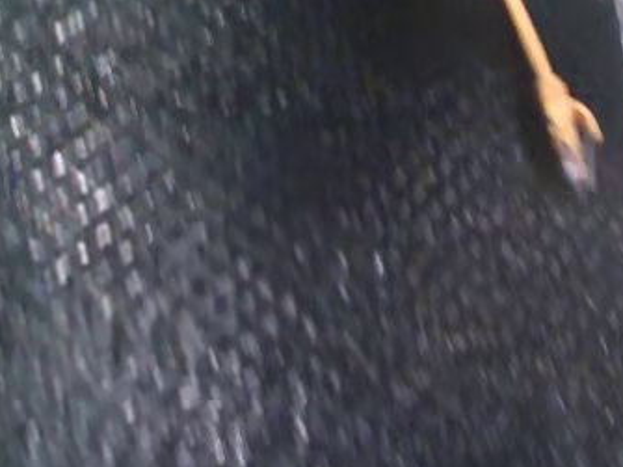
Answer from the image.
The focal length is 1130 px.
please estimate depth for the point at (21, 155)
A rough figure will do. Its depth is about 353mm.
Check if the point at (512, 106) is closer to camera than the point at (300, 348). No
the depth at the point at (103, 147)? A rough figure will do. Looks like 361mm.
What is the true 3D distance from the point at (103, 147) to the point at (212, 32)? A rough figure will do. That's roughly 65mm.
